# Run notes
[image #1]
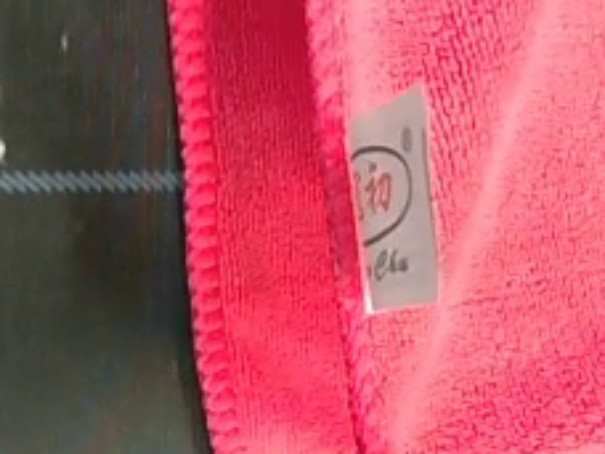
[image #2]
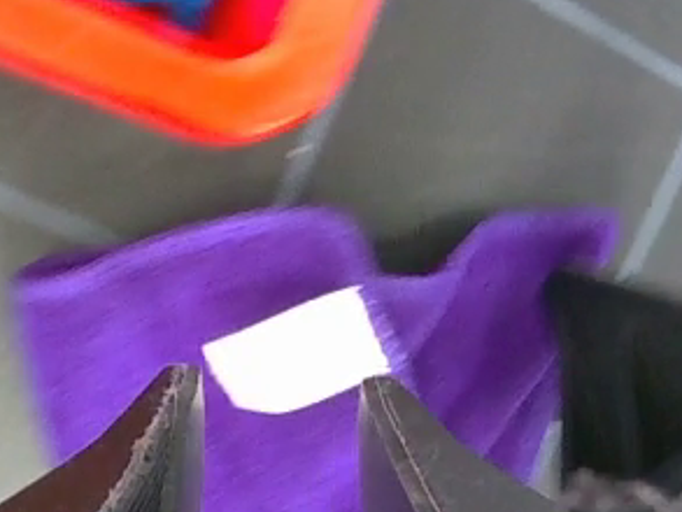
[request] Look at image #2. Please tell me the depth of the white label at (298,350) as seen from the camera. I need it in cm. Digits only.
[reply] 22.0
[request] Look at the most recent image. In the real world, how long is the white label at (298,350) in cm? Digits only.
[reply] 4.0
